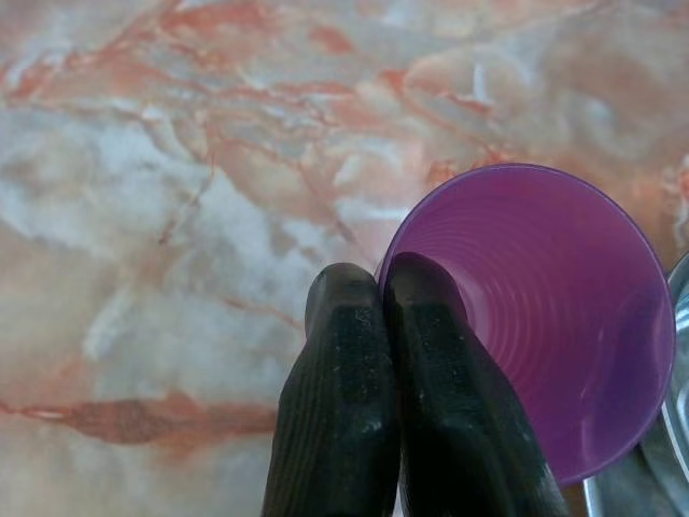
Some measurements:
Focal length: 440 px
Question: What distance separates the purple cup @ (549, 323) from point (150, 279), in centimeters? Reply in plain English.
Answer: The estimated distance from point (150, 279) to the purple cup @ (549, 323) is 15.8 cm.

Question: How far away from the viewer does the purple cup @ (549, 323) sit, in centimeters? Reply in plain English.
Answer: From where the picture was taken, the purple cup @ (549, 323) is about 14.2 cm away.

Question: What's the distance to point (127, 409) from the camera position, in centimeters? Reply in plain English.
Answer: Point (127, 409) appears at a camera distance of 16.7 cm.

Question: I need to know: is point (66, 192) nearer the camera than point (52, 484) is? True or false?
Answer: false

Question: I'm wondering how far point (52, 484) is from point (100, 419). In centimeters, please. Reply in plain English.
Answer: As the crow flies, point (100, 419) to point (52, 484) is 2.4 cm.

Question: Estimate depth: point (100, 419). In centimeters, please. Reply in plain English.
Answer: Measured from the camera, point (100, 419) is 16.4 cm away.

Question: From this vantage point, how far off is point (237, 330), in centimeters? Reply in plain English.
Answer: The distance between the lens and point (237, 330) is 18.3 cm.

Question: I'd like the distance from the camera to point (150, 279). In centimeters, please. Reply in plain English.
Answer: Point (150, 279) is at a depth of 18.8 cm.

